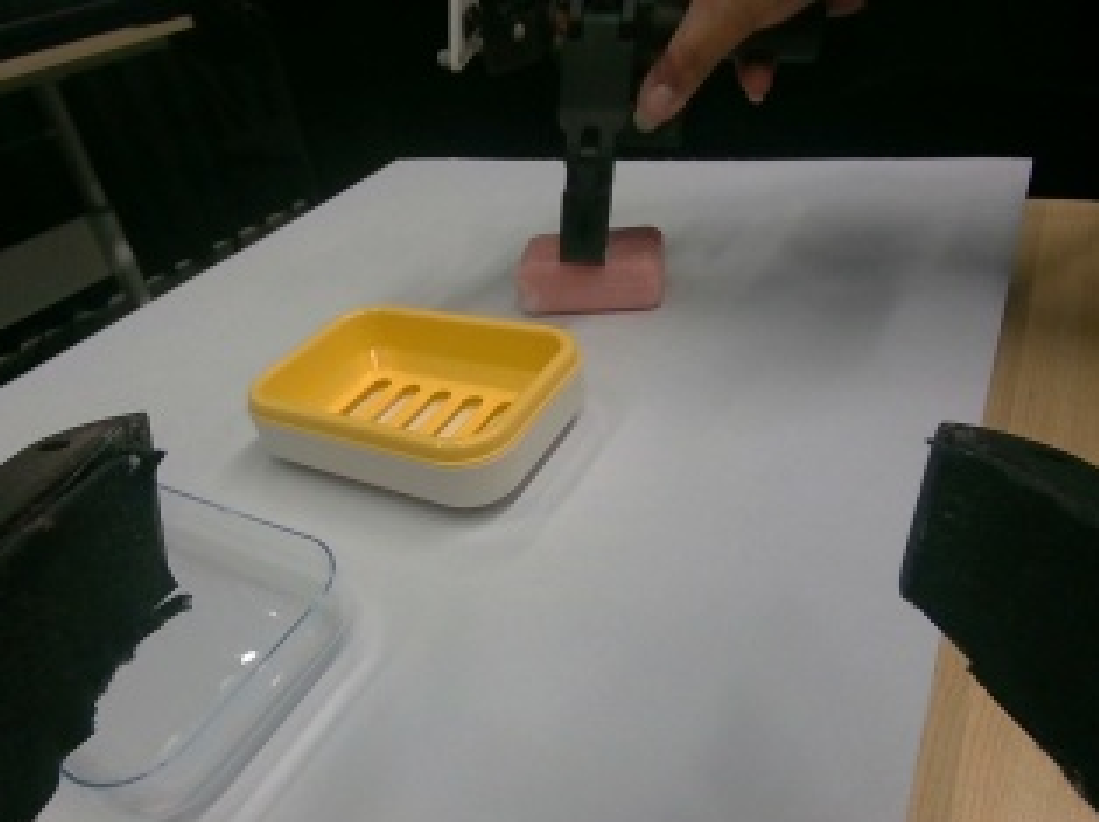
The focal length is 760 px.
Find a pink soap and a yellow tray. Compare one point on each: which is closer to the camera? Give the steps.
Pink soap: at (561, 288), depth ≈ 40.2 cm
Yellow tray: at (418, 400), depth ≈ 34.9 cm
Depths: 34.9 < 40.2
Closer: yellow tray
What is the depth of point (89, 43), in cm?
136.5
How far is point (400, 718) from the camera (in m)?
0.225
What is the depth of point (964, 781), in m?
0.183
